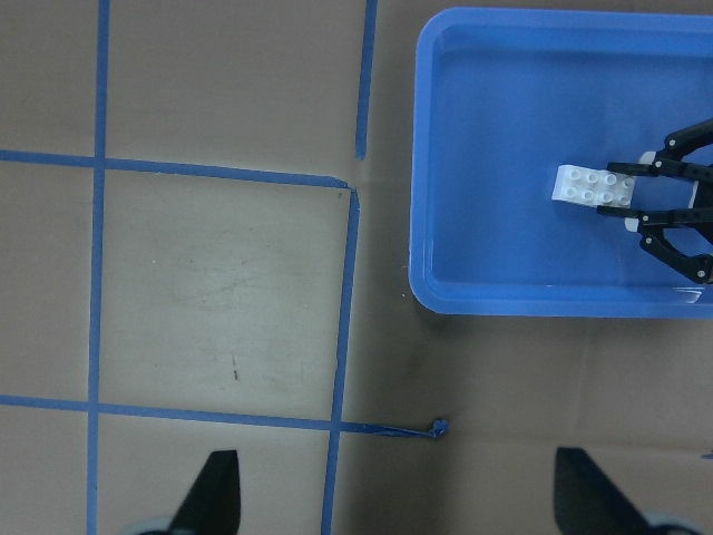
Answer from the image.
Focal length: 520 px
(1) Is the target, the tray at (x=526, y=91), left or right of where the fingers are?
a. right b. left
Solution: a
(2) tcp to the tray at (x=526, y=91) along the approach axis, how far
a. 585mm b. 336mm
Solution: b
